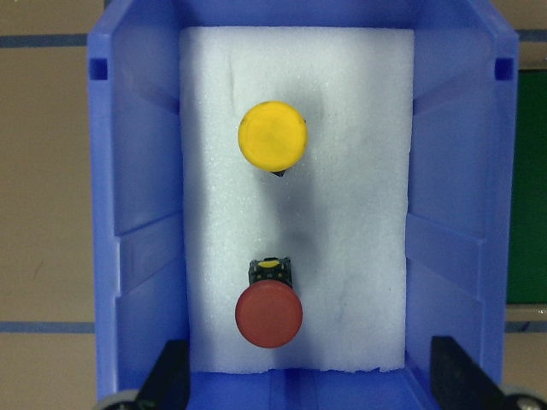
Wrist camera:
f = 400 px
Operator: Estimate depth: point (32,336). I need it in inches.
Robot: 13.5 in
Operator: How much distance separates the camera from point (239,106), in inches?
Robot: 11.6 in
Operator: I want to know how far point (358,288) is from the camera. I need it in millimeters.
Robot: 302 mm
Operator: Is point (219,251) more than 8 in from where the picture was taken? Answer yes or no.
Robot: Yes
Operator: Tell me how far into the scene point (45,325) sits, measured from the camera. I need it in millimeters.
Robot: 341 mm
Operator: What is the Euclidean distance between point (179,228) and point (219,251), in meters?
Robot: 0.034 m
